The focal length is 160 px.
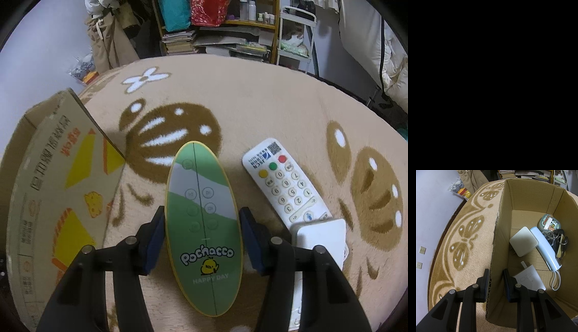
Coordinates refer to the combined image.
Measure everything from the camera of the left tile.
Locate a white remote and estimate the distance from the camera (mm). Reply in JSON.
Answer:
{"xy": [285, 181], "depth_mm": 120}

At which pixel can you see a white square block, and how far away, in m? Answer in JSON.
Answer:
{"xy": [321, 238], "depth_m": 0.085}

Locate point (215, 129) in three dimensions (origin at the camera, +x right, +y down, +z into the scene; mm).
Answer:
(14, -45, 172)

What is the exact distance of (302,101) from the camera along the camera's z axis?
18.7 cm

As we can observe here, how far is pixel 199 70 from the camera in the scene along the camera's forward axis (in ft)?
0.805

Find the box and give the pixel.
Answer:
[63,179]

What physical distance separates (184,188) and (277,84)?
8.94 inches

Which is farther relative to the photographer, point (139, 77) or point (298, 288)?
point (139, 77)

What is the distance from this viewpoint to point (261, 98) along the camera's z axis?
0.193m

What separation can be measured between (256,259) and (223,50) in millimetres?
1011

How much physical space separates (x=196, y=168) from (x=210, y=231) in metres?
0.049

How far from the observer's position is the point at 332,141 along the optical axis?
0.148 m

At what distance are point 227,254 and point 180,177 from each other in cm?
6.6

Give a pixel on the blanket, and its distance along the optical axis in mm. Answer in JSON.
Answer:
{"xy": [255, 102], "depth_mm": 189}

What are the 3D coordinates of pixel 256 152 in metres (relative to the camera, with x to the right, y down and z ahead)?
(0.049, -0.015, 0.136)

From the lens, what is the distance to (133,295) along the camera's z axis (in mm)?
42

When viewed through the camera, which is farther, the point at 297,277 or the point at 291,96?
the point at 291,96

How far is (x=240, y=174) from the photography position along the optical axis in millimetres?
145

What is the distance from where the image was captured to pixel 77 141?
0.092 metres

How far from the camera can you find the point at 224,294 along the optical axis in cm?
8.6

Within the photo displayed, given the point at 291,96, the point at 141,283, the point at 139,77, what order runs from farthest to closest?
the point at 139,77 → the point at 291,96 → the point at 141,283
